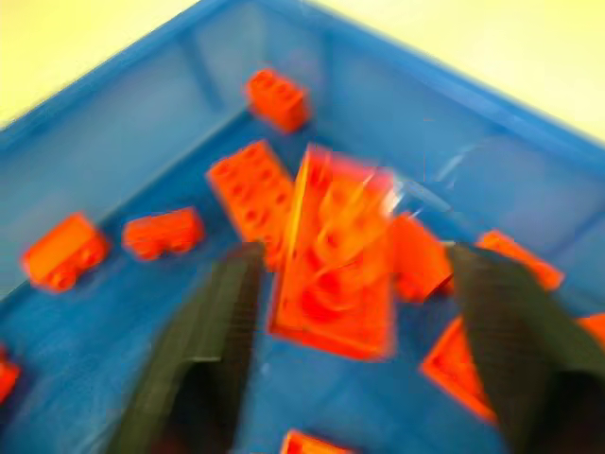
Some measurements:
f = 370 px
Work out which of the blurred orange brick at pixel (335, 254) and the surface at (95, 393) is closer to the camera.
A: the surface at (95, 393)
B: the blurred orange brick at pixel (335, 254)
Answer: B
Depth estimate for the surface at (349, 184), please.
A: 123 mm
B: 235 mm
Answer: A
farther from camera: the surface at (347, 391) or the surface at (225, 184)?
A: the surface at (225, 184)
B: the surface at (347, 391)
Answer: A
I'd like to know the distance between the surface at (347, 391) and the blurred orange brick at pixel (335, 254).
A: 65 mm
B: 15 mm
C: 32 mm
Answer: A
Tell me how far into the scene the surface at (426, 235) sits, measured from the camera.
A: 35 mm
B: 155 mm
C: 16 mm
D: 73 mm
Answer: B
